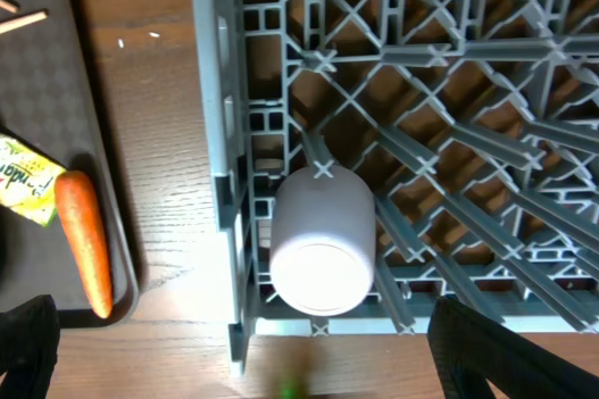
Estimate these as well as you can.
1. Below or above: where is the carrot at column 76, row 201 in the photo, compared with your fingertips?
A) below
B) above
B
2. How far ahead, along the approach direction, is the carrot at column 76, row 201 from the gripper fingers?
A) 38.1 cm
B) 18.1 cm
B
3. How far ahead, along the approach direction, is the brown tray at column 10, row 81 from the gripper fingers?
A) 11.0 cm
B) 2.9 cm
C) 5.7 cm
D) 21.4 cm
D
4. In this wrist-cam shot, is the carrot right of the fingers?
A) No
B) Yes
A
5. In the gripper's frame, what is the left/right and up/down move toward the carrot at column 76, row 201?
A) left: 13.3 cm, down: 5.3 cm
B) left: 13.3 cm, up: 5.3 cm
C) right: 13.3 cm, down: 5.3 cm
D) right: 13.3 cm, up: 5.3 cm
A
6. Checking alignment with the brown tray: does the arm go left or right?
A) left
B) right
A
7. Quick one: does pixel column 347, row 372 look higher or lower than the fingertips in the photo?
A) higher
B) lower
B
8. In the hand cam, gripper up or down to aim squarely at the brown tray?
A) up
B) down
A
